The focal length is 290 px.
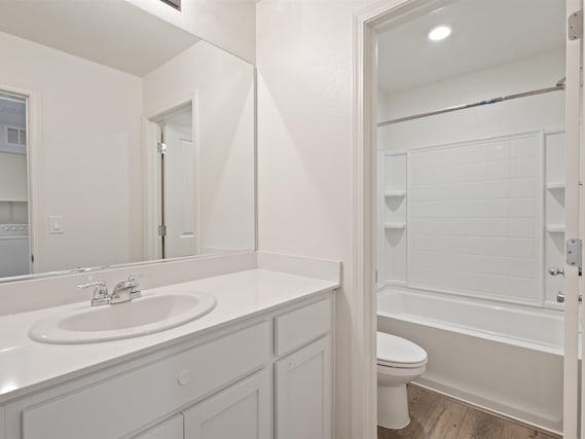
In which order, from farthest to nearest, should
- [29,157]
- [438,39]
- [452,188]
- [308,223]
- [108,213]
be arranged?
[452,188] > [438,39] > [308,223] > [108,213] > [29,157]

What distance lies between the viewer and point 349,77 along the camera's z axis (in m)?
1.29

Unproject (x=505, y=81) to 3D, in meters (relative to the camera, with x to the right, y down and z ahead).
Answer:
(1.70, -1.10, 2.24)

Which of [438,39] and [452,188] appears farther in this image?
[452,188]

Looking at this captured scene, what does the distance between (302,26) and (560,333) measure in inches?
102

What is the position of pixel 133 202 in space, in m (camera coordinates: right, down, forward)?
(-0.69, -0.08, 1.30)

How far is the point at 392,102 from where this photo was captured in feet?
9.33

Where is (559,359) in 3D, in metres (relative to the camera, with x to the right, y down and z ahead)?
(1.43, 0.75, 1.49)

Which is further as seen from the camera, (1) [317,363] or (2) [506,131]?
(2) [506,131]

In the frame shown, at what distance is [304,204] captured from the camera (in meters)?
1.47

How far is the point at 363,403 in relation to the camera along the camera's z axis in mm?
1261

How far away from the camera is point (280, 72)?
62.4 inches

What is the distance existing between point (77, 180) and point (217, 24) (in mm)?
1033

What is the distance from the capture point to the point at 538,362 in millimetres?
1542

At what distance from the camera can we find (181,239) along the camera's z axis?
146 cm

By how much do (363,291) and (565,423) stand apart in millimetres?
736

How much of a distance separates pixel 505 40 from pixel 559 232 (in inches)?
55.8

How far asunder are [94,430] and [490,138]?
2877 mm

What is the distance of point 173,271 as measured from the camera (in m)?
1.37

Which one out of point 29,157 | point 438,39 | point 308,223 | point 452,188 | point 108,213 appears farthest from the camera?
point 452,188

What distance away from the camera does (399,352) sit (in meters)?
1.62

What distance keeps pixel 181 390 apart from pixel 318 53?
1470 millimetres

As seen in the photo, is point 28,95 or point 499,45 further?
point 499,45
